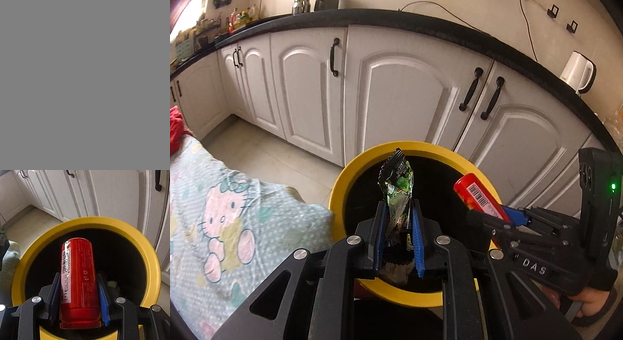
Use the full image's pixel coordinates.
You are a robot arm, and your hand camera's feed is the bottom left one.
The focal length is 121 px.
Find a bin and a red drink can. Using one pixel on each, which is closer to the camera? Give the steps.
Bin: pixel (152, 259), depth ≈ 16.8 cm
Red drink can: pixel (78, 275), depth ≈ 10.2 cm
Comparison: 10.2 < 16.8
Closer to the camera: red drink can
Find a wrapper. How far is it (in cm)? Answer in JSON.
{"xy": [0, 236], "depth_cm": 12.7}
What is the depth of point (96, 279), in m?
0.109
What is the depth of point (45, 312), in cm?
7.0
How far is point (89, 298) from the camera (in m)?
0.091
